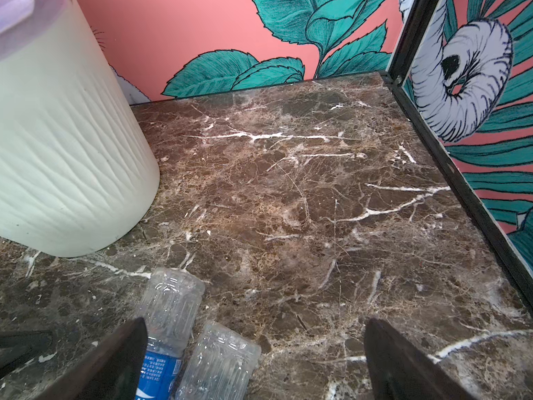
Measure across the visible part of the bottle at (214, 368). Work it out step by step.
Real span ≈ 5.6 cm
Opposite edges: (190, 358), (247, 383)
Span in pixels = √((247 − 190)² + (383 − 358)²) = 62 px
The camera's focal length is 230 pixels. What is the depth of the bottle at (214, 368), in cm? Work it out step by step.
Distance from the camera = focal length × real span / span in pixels = 230 × 5.6 / 62 = 20.8 cm
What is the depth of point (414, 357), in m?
0.07
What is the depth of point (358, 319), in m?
0.26
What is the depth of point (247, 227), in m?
0.34
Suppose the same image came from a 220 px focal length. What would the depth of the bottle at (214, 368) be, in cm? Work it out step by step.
Distance from the camera = focal length × real span / span in pixels = 220 × 5.6 / 62 = 19.9 cm
